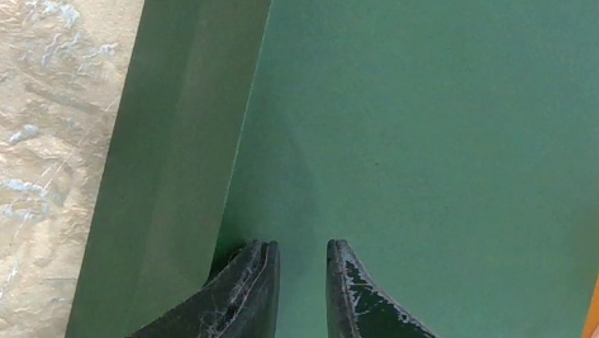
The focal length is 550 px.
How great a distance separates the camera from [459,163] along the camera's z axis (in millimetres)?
196

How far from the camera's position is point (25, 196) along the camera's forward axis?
182 millimetres

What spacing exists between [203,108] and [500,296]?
15.2cm

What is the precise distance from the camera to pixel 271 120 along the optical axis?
14.7 cm

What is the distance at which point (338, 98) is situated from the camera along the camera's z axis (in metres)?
0.160

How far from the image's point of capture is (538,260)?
241mm

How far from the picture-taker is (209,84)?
0.504 ft

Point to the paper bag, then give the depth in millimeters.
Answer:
(443, 66), 183 millimeters

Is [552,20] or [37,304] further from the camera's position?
[552,20]

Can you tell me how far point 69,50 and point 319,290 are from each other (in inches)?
4.42

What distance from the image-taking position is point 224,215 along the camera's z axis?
5.71 inches

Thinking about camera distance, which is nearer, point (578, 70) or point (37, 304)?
point (37, 304)

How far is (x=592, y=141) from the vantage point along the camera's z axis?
9.86 inches

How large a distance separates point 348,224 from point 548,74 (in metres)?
0.115

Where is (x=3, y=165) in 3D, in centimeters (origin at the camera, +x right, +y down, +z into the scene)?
(-9.3, -0.1, 17.6)

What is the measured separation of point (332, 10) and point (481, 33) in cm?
6.7

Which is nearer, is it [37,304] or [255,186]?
[255,186]

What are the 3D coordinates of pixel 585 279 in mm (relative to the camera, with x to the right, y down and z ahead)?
(147, 56, 272)
